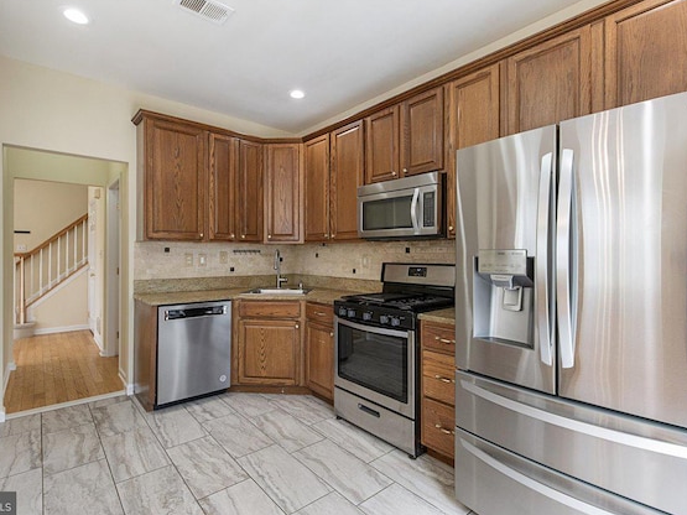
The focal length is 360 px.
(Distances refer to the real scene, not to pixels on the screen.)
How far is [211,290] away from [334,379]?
1.69 metres

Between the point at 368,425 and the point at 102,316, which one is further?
the point at 102,316

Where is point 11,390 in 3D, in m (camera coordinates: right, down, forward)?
(-3.08, 1.23, 3.22)

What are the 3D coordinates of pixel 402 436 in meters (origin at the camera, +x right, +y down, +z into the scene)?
(0.38, 1.15, 2.36)

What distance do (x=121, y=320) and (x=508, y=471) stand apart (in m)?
3.34

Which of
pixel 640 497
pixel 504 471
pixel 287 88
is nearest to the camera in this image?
pixel 640 497

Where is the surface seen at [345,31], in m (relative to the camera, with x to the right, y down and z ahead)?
(0.01, -1.50, 2.40)

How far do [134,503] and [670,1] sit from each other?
3534mm

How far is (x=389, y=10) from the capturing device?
2201mm

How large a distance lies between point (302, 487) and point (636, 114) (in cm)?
230

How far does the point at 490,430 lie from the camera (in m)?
1.76

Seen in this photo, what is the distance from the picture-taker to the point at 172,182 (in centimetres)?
318

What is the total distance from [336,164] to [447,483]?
2.61m

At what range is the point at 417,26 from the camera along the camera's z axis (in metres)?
2.37

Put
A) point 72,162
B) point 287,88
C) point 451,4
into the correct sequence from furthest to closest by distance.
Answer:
point 72,162
point 287,88
point 451,4

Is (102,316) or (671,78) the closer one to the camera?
(671,78)

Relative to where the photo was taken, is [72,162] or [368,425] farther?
[72,162]

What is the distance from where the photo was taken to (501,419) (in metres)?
1.71

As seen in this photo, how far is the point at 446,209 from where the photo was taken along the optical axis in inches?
101

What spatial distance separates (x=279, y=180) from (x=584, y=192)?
289cm

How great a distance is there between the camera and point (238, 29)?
7.66 feet

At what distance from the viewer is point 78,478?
6.60 ft

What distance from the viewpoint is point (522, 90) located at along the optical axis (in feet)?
7.15
